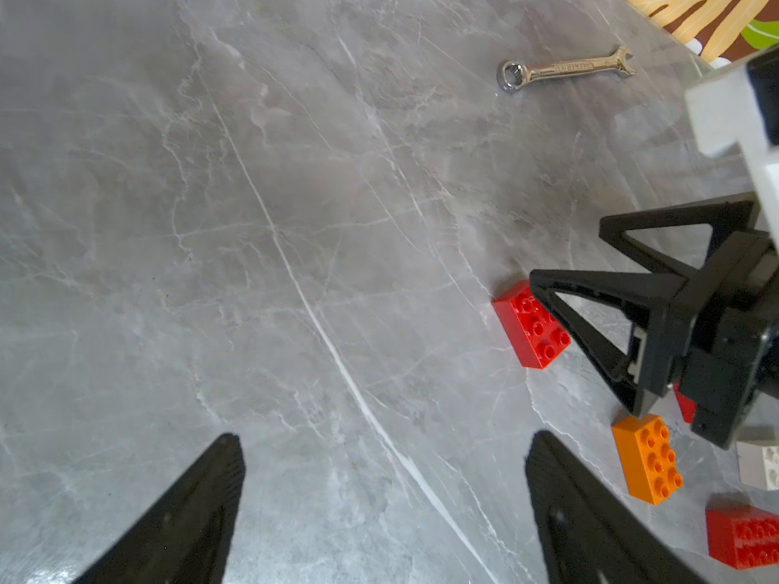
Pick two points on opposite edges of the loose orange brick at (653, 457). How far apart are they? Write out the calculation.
Actual span ≈ 3.9 cm
Edge pixels: (622, 466), (674, 452)
Span in pixels = √((674 − 622)² + (466 − 452)²) = 54 px
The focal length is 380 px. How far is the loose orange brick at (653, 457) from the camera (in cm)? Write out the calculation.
Depth = focal length × actual span ÷ span in pixels = 380 × 3.9 ÷ 54 = 27.4 cm
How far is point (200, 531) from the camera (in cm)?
7.5
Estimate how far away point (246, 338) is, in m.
0.202
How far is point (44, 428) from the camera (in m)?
0.165
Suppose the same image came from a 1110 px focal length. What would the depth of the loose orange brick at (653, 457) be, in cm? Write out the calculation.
Depth = focal length × actual span ÷ span in pixels = 1110 × 3.9 ÷ 54 = 80.2 cm
